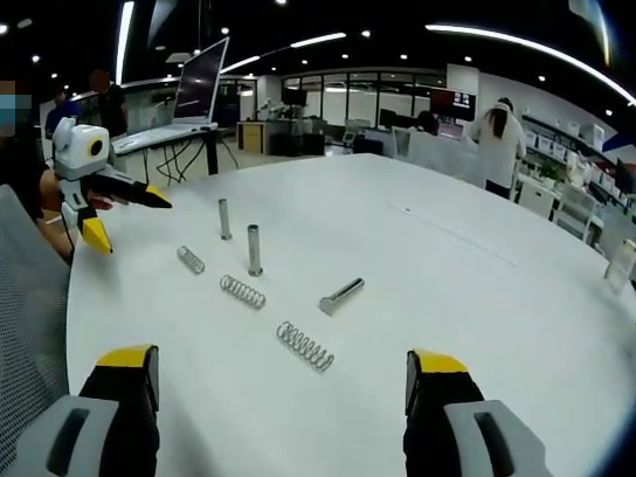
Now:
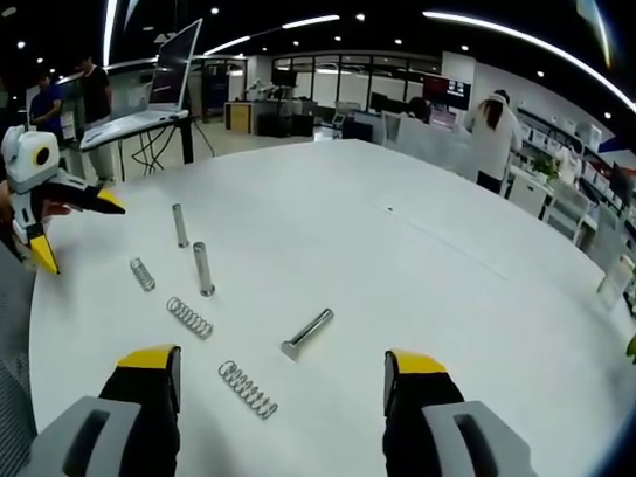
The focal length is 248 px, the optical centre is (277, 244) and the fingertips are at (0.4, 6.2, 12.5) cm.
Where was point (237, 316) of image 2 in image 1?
[286, 289]
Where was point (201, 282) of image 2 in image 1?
[252, 263]
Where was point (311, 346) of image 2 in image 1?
[345, 305]
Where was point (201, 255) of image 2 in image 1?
[254, 237]
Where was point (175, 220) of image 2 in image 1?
[221, 214]
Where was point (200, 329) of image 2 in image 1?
[254, 300]
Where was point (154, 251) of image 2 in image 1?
[199, 242]
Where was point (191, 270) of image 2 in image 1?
[238, 256]
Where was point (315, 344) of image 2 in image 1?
[348, 303]
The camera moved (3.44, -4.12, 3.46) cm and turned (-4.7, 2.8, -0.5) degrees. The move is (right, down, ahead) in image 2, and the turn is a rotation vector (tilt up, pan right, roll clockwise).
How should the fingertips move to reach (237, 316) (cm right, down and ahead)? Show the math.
Same point in image 1: (286, 289)
Lens distortion: small
Without the rotation = (286, 289) rotated by (4.7, -2.8, 0.5) degrees = (274, 268)
Shift in y = 268 - 316 = -48 px
Pixels from centre = 268 - 244 = 24 px
Depth = (focal length * move down - pixels from centre * move ahead) / shift = (248 * (-4.12) - 24 * 3.46) / (-48) = (-1021.76 - 83.04) / (-48) = -1104.8 / (-48) = 23.0 cm
Right of the camera: about -3.8 cm
Down from the camera: about 6.9 cm
Offset = (right, down, depth) - fingertips = (-3.8, 6.9, 23.0) - (0.4, 6.2, 12.5) = (-4.2, 0.7, 10.5) cm
Would the fingertips close on that exact spot? no
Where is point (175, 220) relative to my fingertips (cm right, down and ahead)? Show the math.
Same point in image 1: (221, 214)
Lens distortion: too large to triangulate
Estimated depth: about 29.2 cm
Right of the camera: about -12.7 cm
Down from the camera: about -3.1 cm
Offset = (right, down, depth) - fingertips = (-12.7, -3.1, 29.2) - (0.4, 6.2, 12.5) = (-13.1, -9.3, 16.7) cm
Would the fingertips close on that exact spot? no
